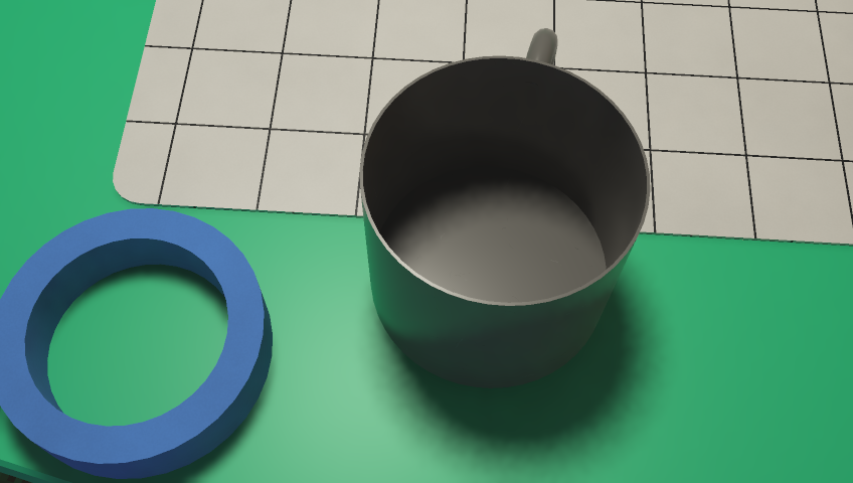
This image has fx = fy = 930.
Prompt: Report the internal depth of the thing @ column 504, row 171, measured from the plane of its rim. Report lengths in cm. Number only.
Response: 7.4

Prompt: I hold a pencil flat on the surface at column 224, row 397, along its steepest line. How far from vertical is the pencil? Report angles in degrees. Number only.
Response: 90

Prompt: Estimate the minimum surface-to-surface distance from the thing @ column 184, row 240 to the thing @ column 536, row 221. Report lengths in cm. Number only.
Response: 4.3

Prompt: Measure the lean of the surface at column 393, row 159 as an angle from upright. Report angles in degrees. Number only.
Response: 0

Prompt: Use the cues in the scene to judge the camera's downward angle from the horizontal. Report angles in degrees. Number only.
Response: 63

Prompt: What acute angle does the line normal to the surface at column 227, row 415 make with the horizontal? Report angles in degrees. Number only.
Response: 1

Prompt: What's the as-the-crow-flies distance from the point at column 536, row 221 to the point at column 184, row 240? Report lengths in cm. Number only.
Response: 14.4

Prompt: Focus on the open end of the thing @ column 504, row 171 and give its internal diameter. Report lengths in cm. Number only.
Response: 9.6

